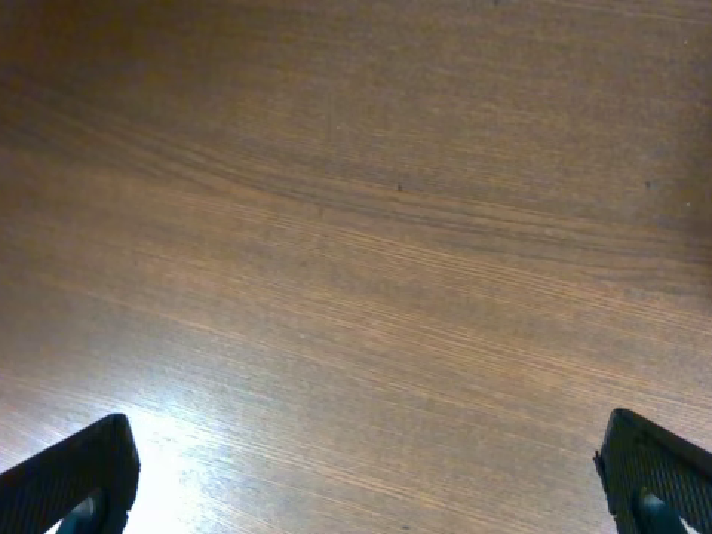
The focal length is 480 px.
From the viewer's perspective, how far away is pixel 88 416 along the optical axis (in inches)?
15.06

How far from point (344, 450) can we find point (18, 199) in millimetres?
341

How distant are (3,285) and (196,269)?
0.595 feet

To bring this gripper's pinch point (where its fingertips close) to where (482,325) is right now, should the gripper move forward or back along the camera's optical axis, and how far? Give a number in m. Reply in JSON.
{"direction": "forward", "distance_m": 0.217}

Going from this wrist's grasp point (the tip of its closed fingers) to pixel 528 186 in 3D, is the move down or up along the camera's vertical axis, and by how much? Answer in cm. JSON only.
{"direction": "up", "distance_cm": 8.7}

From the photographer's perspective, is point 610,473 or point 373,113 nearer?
point 610,473

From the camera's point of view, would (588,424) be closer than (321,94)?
Yes

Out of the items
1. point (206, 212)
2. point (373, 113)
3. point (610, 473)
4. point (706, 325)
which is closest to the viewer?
point (610, 473)

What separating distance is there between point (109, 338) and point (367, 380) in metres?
0.209

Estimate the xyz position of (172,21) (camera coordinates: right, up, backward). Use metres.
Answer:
(-0.146, 0.196, -0.387)

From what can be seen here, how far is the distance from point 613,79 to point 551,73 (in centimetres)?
3.9

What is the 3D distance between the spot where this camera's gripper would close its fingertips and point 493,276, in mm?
235

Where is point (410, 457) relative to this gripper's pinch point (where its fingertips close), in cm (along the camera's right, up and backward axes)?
(3.4, -9.3, -22.3)

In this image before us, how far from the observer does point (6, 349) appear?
15.98 inches

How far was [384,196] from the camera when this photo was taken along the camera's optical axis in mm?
334

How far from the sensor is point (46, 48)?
0.417 meters

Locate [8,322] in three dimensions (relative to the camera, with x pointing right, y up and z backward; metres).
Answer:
(-0.289, -0.046, -0.407)

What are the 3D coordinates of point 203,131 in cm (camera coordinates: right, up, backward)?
(-11.6, 10.4, -37.3)

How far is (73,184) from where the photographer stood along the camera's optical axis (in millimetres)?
400

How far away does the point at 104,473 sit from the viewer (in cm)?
8.5

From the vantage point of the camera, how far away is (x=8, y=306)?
40.8 centimetres

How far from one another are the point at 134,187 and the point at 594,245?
340 millimetres

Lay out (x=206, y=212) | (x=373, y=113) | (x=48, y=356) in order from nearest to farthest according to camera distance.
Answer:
(x=373, y=113), (x=206, y=212), (x=48, y=356)

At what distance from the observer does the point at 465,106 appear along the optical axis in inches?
12.76

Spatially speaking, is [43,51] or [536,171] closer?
[536,171]

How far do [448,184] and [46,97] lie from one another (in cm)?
34.7

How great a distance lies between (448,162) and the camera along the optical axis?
12.77 inches
